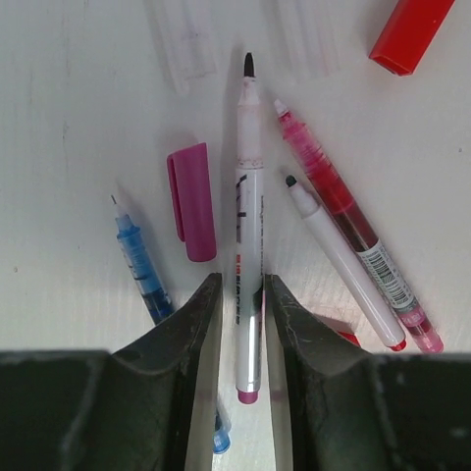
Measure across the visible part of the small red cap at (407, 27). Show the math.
Actual span ≈ 1.4 cm
Edge pixels: (390, 17), (431, 41)
Apparent span = √((431 − 390)² + (41 − 17)²) = 48 px
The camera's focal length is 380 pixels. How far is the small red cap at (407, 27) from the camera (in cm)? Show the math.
Depth = focal length × actual span / apparent span = 380 × 1.4 / 48 = 11.1 cm
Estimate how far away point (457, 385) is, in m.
0.033
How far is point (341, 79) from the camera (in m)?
0.127
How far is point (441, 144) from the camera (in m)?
0.135
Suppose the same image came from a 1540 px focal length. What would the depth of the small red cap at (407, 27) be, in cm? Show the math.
Depth = focal length × actual span / apparent span = 1540 × 1.4 / 48 = 44.9 cm
